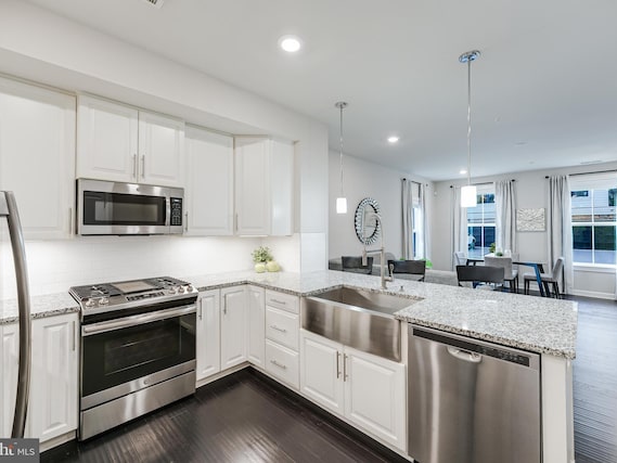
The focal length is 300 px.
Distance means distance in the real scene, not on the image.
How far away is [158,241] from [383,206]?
15.2 ft

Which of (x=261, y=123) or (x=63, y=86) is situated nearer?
(x=63, y=86)

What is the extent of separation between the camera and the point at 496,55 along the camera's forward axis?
90.2 inches

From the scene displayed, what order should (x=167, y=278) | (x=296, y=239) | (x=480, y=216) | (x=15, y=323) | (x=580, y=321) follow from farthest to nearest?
(x=480, y=216), (x=580, y=321), (x=296, y=239), (x=167, y=278), (x=15, y=323)

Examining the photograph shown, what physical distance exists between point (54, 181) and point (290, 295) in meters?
1.93

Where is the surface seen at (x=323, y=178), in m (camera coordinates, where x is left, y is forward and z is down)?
(-0.19, 3.75, -0.66)

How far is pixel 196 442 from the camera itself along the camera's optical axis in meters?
2.05

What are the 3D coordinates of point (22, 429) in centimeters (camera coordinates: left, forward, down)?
(77, 82, 53)

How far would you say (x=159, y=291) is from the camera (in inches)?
93.9

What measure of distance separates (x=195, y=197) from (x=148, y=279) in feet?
2.87

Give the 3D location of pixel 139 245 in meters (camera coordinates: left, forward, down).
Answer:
(1.61, 2.88, 0.13)

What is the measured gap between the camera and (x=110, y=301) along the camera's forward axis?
2.10 metres

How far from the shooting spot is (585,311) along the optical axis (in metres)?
5.13

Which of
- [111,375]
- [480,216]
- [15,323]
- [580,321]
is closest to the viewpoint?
[15,323]

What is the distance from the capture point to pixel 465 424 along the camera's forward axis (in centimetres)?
155

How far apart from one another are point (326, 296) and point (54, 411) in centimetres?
202

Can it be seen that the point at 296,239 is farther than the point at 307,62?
Yes

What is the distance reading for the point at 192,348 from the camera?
8.37 ft

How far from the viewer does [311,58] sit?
7.72 feet

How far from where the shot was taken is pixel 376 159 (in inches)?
235

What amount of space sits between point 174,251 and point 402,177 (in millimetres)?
5605

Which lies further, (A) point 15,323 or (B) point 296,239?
(B) point 296,239

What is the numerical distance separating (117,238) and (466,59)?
3.31m
